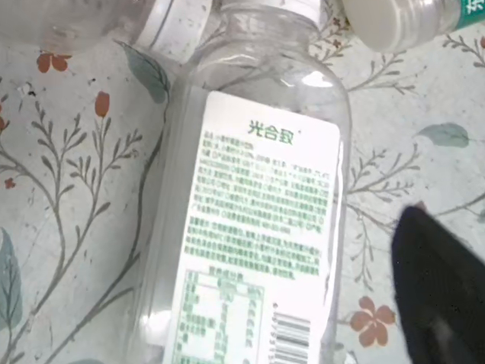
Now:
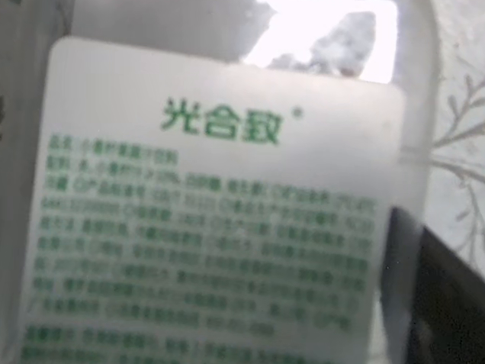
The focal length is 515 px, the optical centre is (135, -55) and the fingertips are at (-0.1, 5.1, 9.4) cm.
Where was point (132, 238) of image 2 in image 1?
[233, 181]
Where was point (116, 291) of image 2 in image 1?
[226, 205]
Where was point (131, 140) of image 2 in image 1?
[236, 137]
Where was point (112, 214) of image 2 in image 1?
[226, 170]
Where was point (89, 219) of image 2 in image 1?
[217, 171]
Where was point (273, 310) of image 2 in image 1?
[289, 221]
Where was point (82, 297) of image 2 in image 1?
[213, 207]
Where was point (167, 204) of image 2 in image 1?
[248, 168]
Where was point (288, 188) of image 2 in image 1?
[296, 165]
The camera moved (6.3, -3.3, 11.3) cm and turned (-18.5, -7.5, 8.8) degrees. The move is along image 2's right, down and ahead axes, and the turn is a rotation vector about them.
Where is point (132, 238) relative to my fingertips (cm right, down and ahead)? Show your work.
In image 1: (233, 181)
Lens distortion: small
Without the rotation = (233, 181) rotated by (18.5, 7.5, -8.8) degrees = (315, -16)
Disparity in y = -16 - 238 = -254 px
Pixels from centre = -16 - (-55) = 39 px
Depth = (focal length * move down - pixels from centre * move ahead) / disparity = (515 * (-3.3) - 39 * 11.3) / (-254) = (-1699.5 - 440.7) / (-254) = -2140.2 / (-254) = 8.4 cm
Right of the camera ≈ -0.1 cm
Down from the camera ≈ 4.5 cm
Offset = (right, down, depth) - fingertips = (-0.1, 4.5, 8.4) - (-0.1, 5.1, 9.4) = (0.0, -0.6, -1.0) cm
Would closing now pinch that exact spot? yes
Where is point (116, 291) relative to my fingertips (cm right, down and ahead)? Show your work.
In image 1: (226, 205)
Lens distortion: small
Without the rotation = (226, 205) rotated by (18.5, 7.5, -8.8) degrees = (310, 5)
Disparity in y = 5 - 291 = -286 px
Pixels from centre = 5 - (-55) = 60 px
Depth = (focal length * move down - pixels from centre * move ahead) / disparity = (515 * (-3.3) - 60 * 11.3) / (-286) = (-1699.5 - 678) / (-286) = -2377.5 / (-286) = 8.3 cm
Right of the camera ≈ -0.3 cm
Down from the camera ≈ 5.2 cm
Offset = (right, down, depth) - fingertips = (-0.3, 5.2, 8.3) - (-0.1, 5.1, 9.4) = (-0.2, 0.1, -1.1) cm
Would closing now pinch that exact spot? yes
